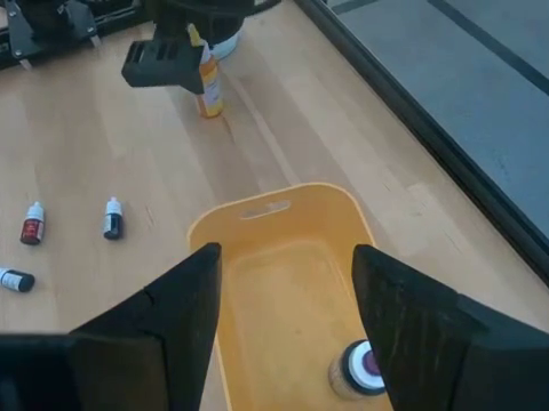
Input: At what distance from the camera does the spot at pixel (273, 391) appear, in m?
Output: about 0.31 metres
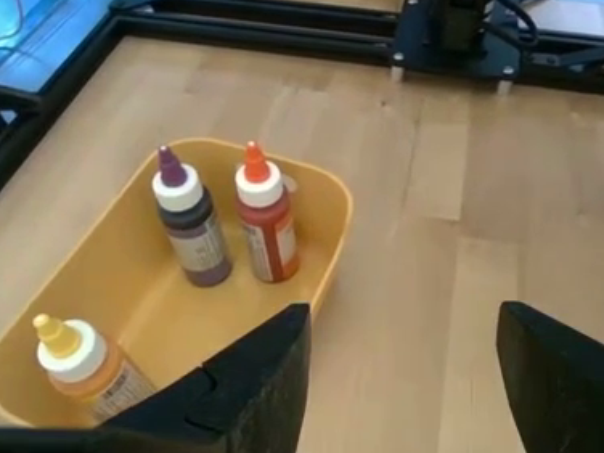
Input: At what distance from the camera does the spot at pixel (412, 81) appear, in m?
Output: about 0.53 metres
